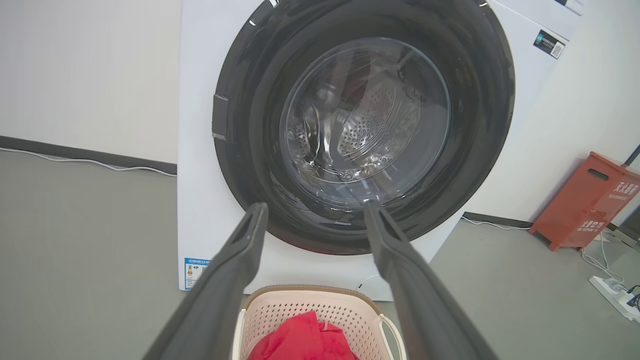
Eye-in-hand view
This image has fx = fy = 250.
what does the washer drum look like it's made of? Shiny perforated metal
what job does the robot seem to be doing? It looks like it's doing laundry, probably moving clothes between the basket and the washing machine.
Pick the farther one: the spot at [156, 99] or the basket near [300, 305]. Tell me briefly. the spot at [156, 99]
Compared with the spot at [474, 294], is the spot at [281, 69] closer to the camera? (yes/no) yes
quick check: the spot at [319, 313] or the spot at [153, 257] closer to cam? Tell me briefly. The spot at [319, 313] is nearer.
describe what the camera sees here A gripper's two dark fingers point at a white front-loading washing machine with a dark round door, with a basket holding red cloth below and a reddish box off to the right.
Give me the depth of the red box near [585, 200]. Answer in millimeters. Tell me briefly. The camera is 936 millimeters from the red box near [585, 200].
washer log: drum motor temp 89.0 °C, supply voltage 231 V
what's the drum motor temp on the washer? The drum motor temp is 89.0 °C.
